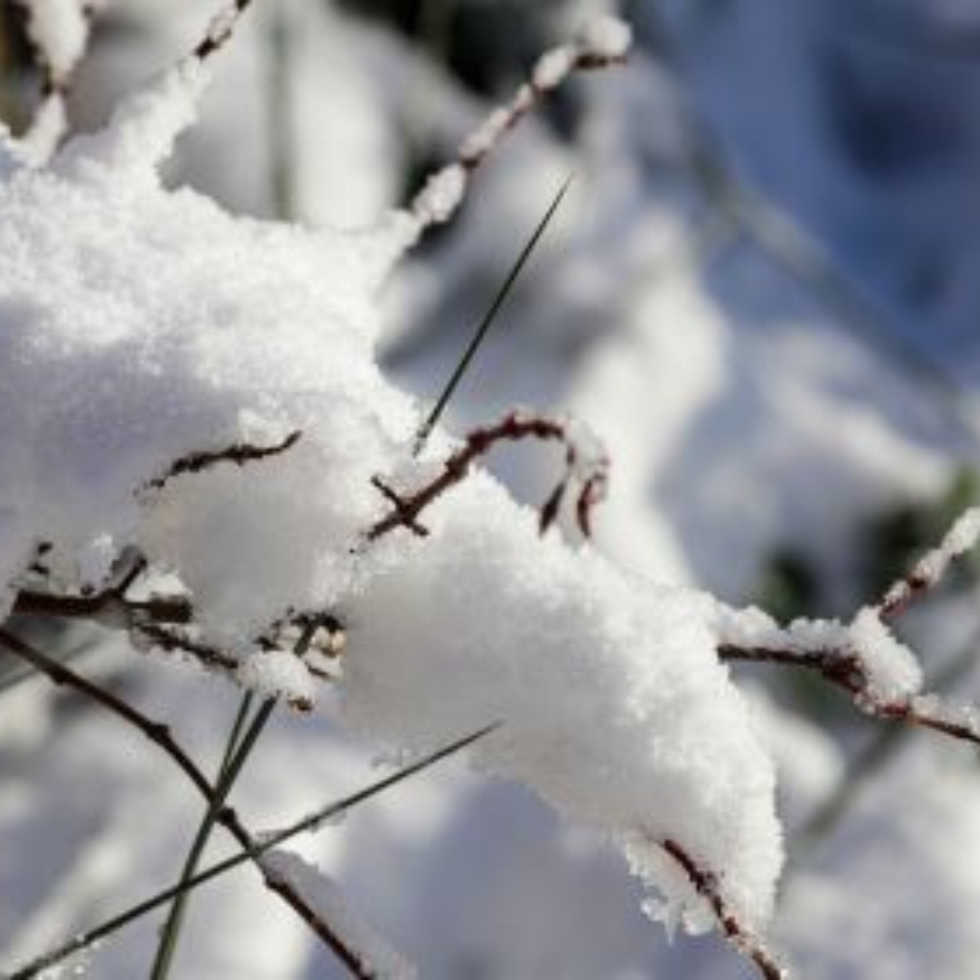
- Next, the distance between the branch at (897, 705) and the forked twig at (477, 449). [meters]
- 0.085 m
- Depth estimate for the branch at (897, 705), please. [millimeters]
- 477 mm
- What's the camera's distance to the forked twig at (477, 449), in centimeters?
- 45.6 cm
